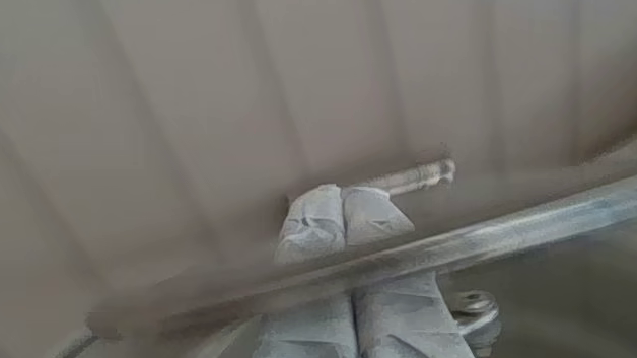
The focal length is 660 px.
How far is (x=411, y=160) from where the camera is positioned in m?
0.51

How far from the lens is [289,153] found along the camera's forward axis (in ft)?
1.51

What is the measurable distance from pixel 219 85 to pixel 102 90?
7.1 centimetres

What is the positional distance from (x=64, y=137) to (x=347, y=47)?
18.6 centimetres

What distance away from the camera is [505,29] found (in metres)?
0.48

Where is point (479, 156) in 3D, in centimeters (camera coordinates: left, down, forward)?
(-12.6, -1.6, 53.5)

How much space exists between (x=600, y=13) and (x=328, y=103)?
21.2 centimetres

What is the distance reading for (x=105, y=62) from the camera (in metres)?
0.38

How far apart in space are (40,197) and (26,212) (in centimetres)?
1.3

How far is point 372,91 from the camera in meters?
0.47

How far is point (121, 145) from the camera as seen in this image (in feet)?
1.33

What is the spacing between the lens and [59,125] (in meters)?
0.38

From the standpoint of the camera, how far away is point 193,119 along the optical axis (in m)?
0.42

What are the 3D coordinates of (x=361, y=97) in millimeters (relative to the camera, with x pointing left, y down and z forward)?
(-28, -54, 464)

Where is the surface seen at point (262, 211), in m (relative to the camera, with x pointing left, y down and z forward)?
(0.040, 0.024, 0.468)

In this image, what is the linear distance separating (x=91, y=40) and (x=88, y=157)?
0.07 meters

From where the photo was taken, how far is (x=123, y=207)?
16.66 inches
